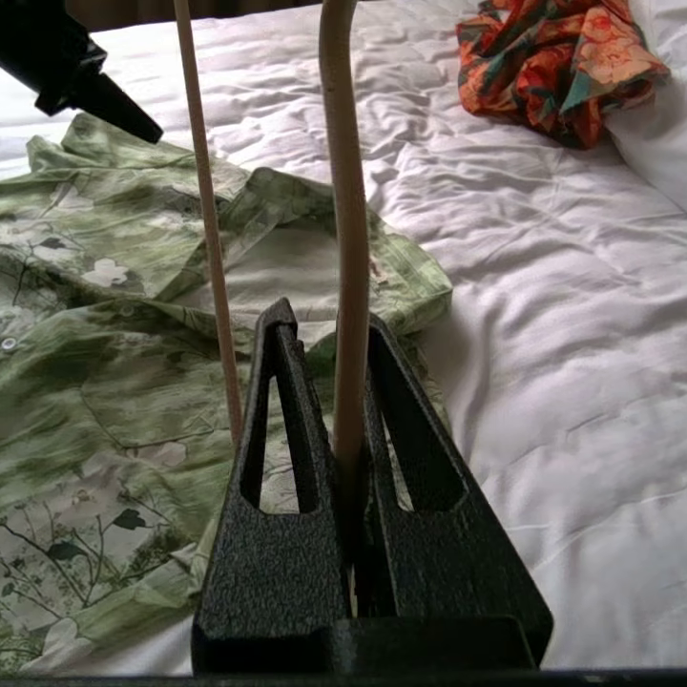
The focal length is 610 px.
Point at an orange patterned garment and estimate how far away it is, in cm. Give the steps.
Location: (561, 65)
Edge pixels: (459, 73), (668, 73)
Size in pixels = 668 - 459 = 209 px
True size ≈ 26.2 cm
Distance from the camera = focal length · true size / size in pixels = 610 · 26.2 / 209 = 76.5 cm
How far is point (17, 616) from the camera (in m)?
0.370
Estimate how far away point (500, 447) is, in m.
0.464
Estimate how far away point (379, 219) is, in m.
0.632
